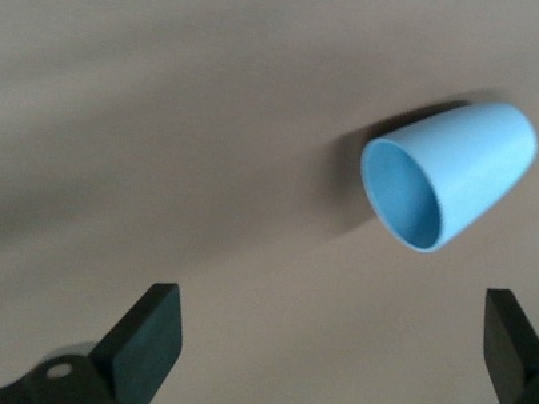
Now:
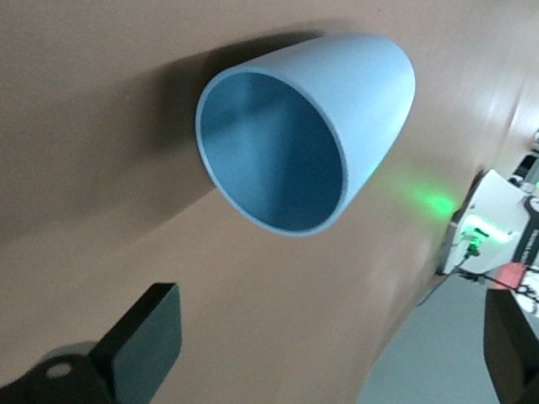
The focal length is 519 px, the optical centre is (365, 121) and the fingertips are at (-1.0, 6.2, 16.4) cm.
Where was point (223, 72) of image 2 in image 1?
[373, 141]
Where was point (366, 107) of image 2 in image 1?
[470, 167]
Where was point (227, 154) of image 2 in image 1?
[384, 191]
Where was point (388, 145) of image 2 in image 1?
[498, 196]
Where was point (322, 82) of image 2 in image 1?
[434, 149]
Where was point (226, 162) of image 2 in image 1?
[383, 197]
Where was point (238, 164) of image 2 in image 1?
[392, 199]
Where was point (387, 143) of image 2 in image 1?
[496, 194]
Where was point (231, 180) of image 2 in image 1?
[387, 210]
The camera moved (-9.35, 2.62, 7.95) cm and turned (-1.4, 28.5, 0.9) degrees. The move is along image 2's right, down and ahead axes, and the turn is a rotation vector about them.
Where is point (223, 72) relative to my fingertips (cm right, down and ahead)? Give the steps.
In image 1: (373, 141)
Lens distortion: small
Without the rotation = (373, 141) rotated by (1.4, -28.5, -0.9) degrees = (94, 132)
Shift in x = 94 - 223 = -129 px
Pixels from centre = 94 - 365 = -271 px
Depth = (focal length · move right - pixels from centre · move ahead) / shift = (519 · (-9.35) - (-271) · 7.95) / (-129) = (-4852.65 - (-2154.45)) / (-129) = -2698.2 / (-129) = 20.9 cm
Right of the camera = (x - centre x) · depth / focal length = (223 - 365) · 20.9 / 519 = -5.7 cm
Down from the camera = (y - centre y) · depth / focal length = (72 - 121) · 20.9 / 519 = -2.0 cm
From the fingertips = (right, down, depth) - fingertips = (-5.7, -2.0, 20.9) - (-1.0, 6.2, 16.4) = (-4.7, -8.2, 4.5) cm
Between the fingers? no
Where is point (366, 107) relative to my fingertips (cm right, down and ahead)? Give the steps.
In image 1: (470, 167)
Lens distortion: small
Without the rotation = (470, 167) rotated by (1.4, -28.5, -0.9) degrees = (206, 155)
Shift in x = 206 - 366 = -160 px
Pixels from centre = 206 - 365 = -159 px
Depth = (focal length · move right - pixels from centre · move ahead) / shift = (519 · (-9.35) - (-159) · 7.95) / (-160) = (-4852.65 - (-1264.05)) / (-160) = -3588.6 / (-160) = 22.4 cm
Right of the camera = (x - centre x) · depth / focal length = (366 - 365) · 22.4 / 519 = 0.0 cm
Down from the camera = (y - centre y) · depth / focal length = (107 - 121) · 22.4 / 519 = -0.6 cm
From the fingertips = (right, down, depth) - fingertips = (0.0, -0.6, 22.4) - (-1.0, 6.2, 16.4) = (1.0, -6.8, 6.0) cm
Between the fingers? no
